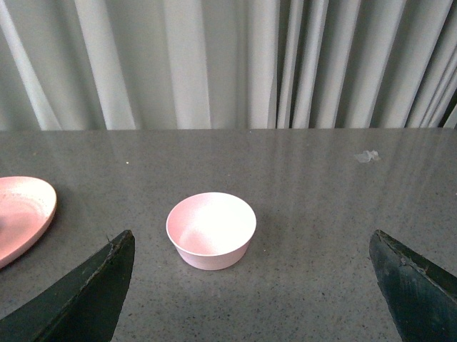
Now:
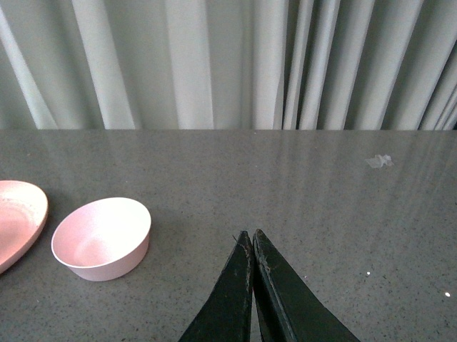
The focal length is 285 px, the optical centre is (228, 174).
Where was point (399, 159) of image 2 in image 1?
[386, 154]
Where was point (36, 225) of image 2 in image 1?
[46, 217]
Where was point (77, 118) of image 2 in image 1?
[80, 119]
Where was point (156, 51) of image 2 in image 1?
[155, 55]
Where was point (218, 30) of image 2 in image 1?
[214, 35]
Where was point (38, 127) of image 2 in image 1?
[42, 128]
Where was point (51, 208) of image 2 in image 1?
[59, 201]
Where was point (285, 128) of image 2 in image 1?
[279, 127]
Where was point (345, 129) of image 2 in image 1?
[336, 127]
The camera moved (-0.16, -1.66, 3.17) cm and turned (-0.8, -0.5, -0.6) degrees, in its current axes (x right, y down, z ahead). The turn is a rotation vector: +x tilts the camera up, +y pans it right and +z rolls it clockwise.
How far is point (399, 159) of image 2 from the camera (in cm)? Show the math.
Same point in image 1: (386, 154)
Lens distortion: small
Without the rotation = (386, 154) rotated by (0.8, 0.5, 0.6) degrees = (390, 152)
Disparity in x = 390 - 399 = -9 px, too small to triangulate
Depth by eye ~ 57.4 cm
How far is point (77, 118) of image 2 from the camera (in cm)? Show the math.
Same point in image 1: (80, 119)
Lens distortion: small
Without the rotation = (80, 119) rotated by (0.8, 0.5, 0.6) degrees = (83, 114)
Disparity in x = 83 - 77 = 6 px, too small to triangulate
Depth by eye ~ 69.7 cm
